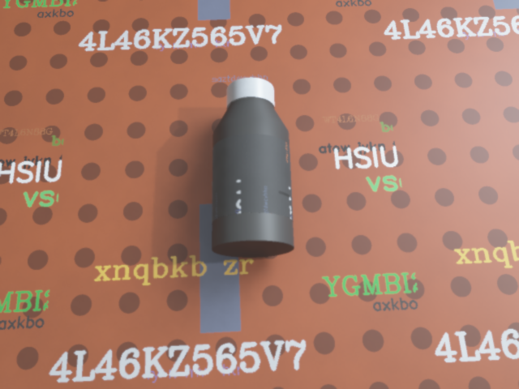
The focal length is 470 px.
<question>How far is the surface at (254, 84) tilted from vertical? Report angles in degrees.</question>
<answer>80°</answer>
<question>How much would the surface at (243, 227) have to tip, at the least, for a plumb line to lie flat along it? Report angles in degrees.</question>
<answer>78°</answer>
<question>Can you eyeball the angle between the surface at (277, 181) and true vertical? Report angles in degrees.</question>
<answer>52°</answer>
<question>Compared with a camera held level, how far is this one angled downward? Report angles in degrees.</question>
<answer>71°</answer>
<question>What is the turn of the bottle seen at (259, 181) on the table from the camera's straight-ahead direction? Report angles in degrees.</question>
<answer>2°</answer>
